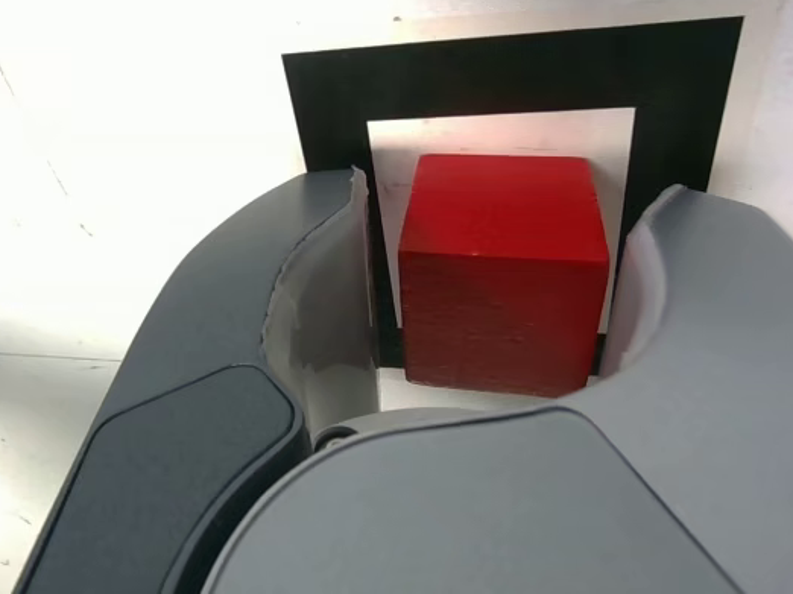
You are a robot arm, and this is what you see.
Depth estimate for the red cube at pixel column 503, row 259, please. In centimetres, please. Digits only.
11.4
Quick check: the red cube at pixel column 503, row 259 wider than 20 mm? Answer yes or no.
yes
